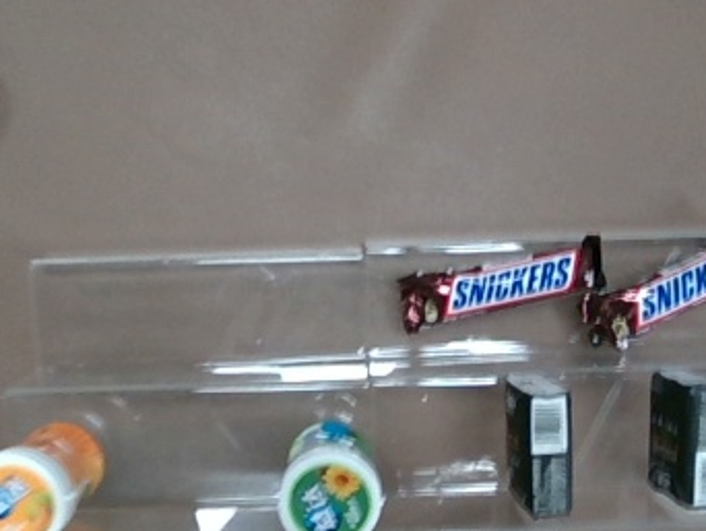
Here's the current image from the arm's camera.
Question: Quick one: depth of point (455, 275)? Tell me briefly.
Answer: About 53.8 centimeters.

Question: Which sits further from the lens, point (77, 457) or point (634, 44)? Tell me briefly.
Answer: Point (634, 44) is the more distant one.

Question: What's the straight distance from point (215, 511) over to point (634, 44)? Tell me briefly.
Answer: About 45.2 centimeters apart.

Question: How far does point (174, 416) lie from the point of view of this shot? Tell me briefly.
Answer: The depth is 57.4 centimeters.

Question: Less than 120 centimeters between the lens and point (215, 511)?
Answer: yes

